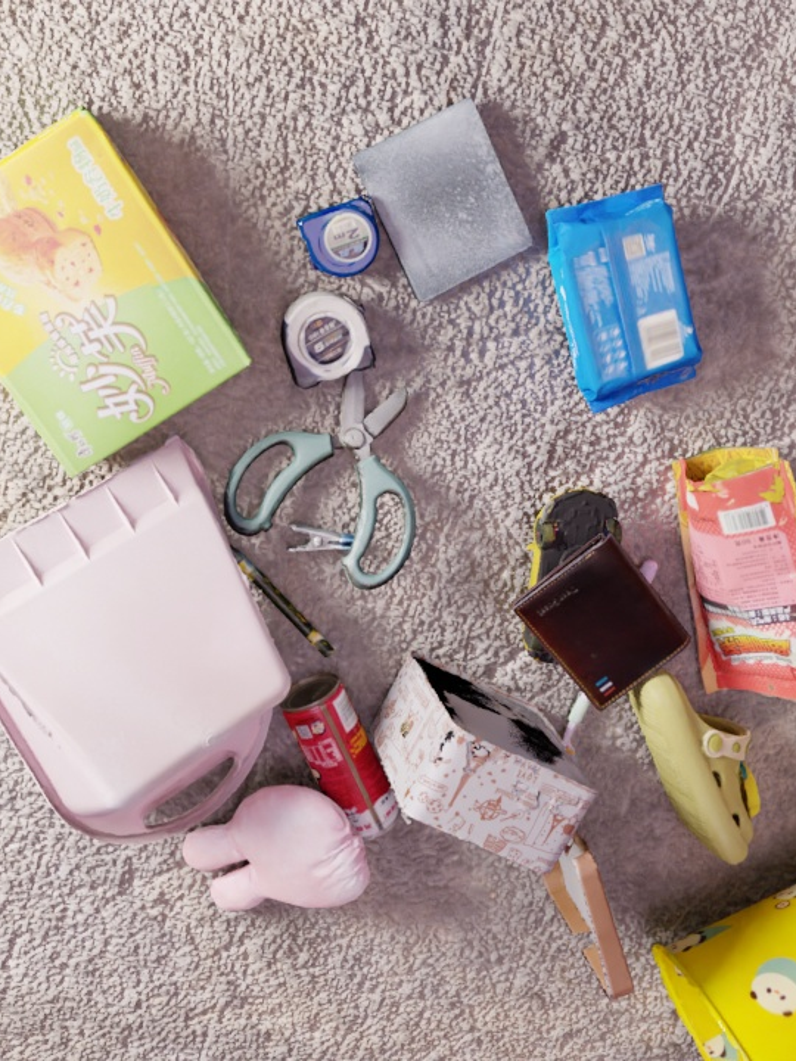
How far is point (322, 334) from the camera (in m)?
0.986
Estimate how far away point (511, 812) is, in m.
0.995
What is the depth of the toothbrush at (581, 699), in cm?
111.4
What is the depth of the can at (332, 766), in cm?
109.3
